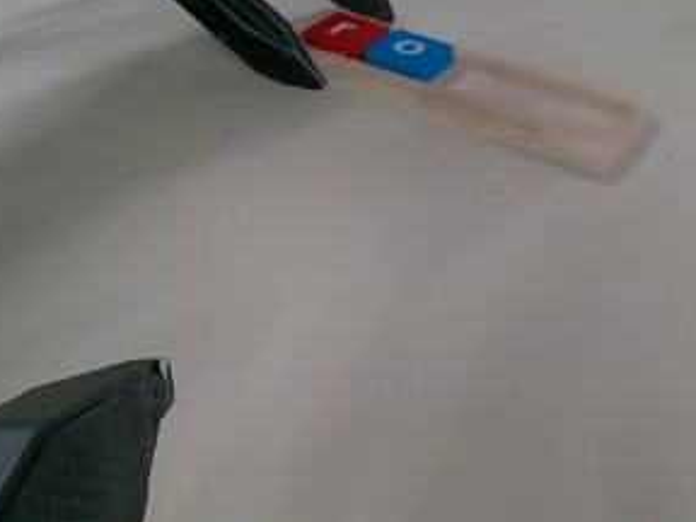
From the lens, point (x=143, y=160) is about 38.9 centimetres away.
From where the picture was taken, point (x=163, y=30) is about 48.6 centimetres away.
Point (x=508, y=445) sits 25.6 centimetres from the camera.
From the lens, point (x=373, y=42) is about 45.9 centimetres away.
